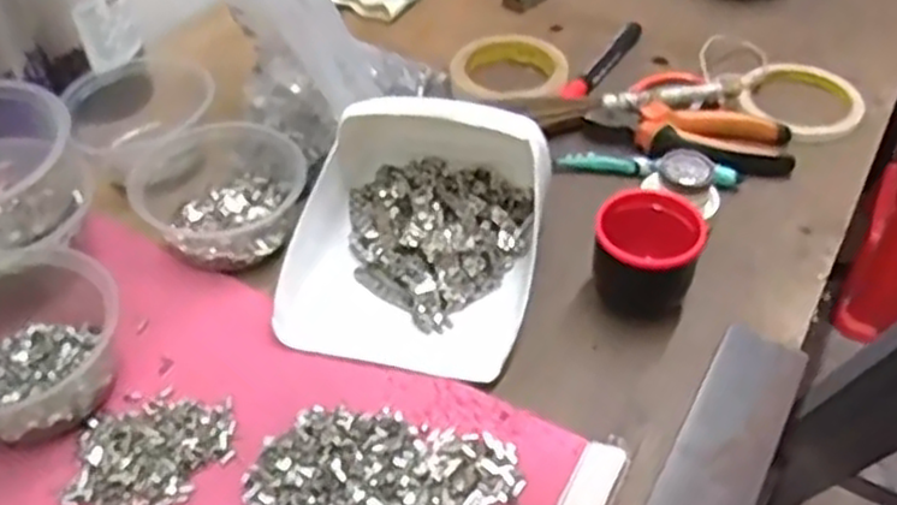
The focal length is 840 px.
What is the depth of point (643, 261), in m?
0.503
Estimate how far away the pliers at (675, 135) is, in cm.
64.5
